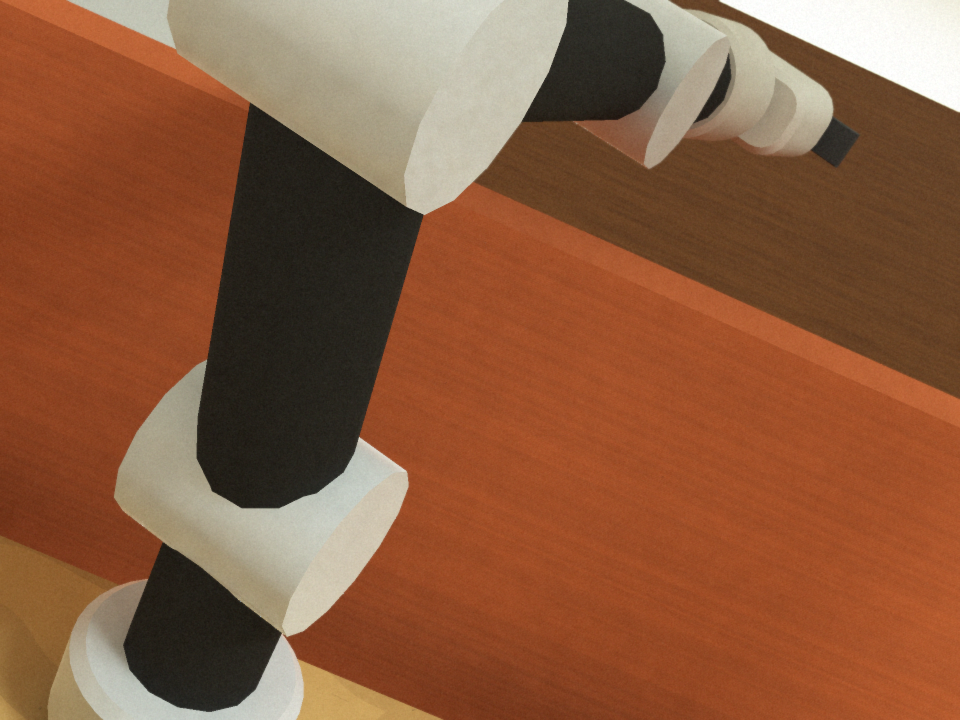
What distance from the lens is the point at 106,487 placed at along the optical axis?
0.572 metres

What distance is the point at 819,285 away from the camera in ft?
10.277

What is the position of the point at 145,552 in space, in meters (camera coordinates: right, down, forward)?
(-0.125, 0.072, 0.585)

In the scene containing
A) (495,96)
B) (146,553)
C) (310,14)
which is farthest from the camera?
(146,553)

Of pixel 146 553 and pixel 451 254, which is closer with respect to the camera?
pixel 451 254

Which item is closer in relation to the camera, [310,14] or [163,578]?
[310,14]

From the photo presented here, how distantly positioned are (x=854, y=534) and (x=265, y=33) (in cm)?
31.2

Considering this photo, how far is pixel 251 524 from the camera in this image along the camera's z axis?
418 millimetres

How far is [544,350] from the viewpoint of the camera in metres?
0.517

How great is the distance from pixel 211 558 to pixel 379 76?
0.585 feet

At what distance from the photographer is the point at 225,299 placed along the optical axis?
1.235 feet

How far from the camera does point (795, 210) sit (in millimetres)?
3405

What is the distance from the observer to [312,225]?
341 millimetres

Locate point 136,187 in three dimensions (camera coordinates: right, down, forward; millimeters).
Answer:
(-112, -56, 508)

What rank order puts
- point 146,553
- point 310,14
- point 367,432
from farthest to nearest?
point 146,553
point 367,432
point 310,14

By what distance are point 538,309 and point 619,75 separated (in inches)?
3.14

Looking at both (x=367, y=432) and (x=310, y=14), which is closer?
(x=310, y=14)

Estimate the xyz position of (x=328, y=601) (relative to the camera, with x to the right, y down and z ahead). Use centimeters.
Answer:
(-4.4, 7.0, 45.4)

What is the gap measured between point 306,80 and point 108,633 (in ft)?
0.766

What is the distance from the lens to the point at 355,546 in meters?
0.443

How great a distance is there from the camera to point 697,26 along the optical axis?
0.570m

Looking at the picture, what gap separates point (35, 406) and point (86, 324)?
4.2cm

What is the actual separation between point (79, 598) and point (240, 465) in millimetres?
155
